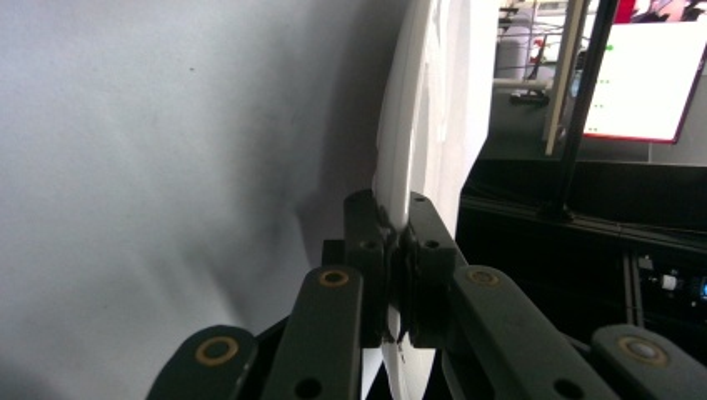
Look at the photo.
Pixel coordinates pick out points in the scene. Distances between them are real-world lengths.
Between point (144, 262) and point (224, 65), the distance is 5 centimetres.
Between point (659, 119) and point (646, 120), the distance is 6 centimetres.
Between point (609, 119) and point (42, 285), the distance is 271 centimetres.
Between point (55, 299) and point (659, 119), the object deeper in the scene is point (659, 119).
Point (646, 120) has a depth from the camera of 212 centimetres.
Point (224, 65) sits 9 centimetres from the camera.
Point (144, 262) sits 9 centimetres from the camera.
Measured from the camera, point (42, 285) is 7 centimetres away.
